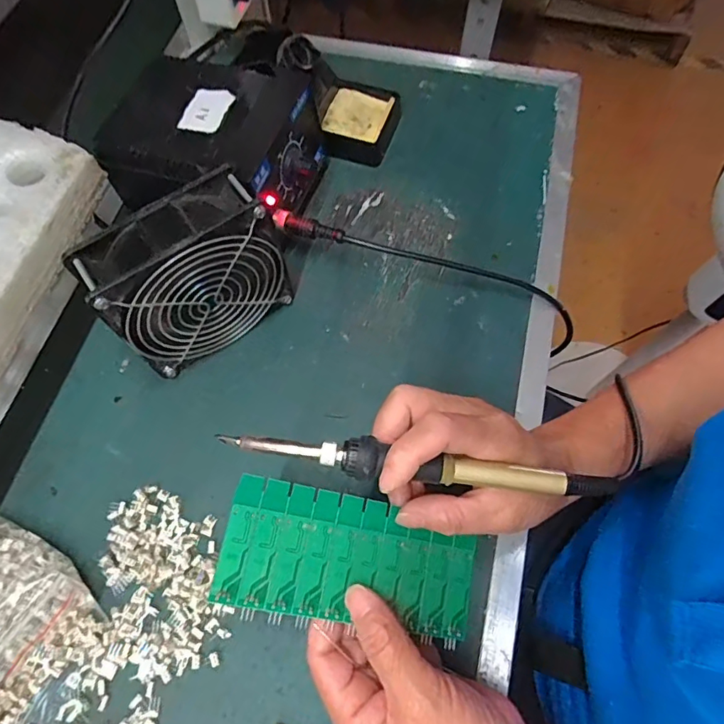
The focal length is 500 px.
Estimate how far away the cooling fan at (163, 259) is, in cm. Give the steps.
Edges: (97, 314), (265, 212)
Actual size ≈ 13.5 cm
Size in pixels = √((265 - 97)² + (314 - 212)²) = 197 px
Depth = focal length × actual size / size in pixels = 500 × 13.5 / 197 = 34.3 cm
